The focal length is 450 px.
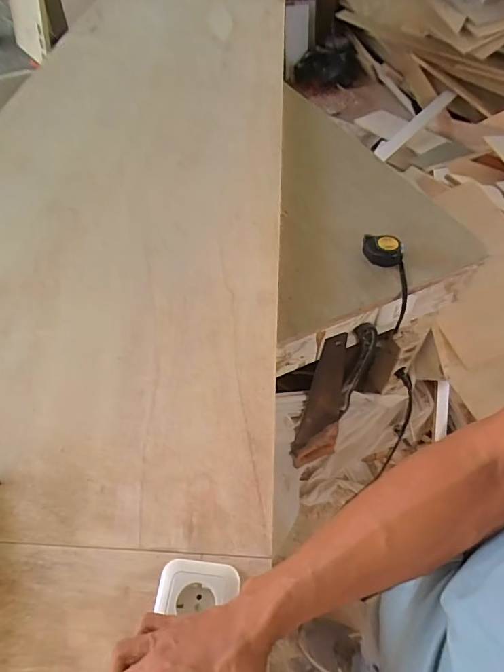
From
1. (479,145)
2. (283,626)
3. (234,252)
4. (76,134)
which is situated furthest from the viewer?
(479,145)

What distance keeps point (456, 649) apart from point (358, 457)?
1032mm

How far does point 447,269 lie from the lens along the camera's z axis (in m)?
0.78

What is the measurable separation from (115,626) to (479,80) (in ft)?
6.96

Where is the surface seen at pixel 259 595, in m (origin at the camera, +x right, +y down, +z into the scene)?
(0.007, 0.217, 0.373)

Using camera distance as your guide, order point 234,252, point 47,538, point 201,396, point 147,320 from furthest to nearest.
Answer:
1. point 234,252
2. point 147,320
3. point 201,396
4. point 47,538

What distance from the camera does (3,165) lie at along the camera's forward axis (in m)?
0.93

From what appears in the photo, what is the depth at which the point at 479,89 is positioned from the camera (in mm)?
1764

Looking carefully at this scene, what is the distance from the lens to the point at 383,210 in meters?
0.88

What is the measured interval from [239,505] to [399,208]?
654mm

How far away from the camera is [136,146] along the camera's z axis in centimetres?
104.8

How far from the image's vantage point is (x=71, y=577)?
465 millimetres

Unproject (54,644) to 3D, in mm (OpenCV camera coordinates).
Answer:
(-191, 297, 430)

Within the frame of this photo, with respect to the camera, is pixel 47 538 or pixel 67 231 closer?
pixel 47 538

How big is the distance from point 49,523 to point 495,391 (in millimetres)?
948

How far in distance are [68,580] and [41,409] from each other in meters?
0.22

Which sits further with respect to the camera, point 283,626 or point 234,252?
point 234,252

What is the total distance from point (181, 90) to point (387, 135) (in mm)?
1393

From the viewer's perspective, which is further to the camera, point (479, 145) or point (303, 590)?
point (479, 145)

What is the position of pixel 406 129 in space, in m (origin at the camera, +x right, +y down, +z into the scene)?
(0.696, -0.928, 2.010)

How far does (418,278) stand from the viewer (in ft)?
2.49

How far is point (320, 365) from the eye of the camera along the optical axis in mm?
854

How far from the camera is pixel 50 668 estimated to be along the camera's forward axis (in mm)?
419
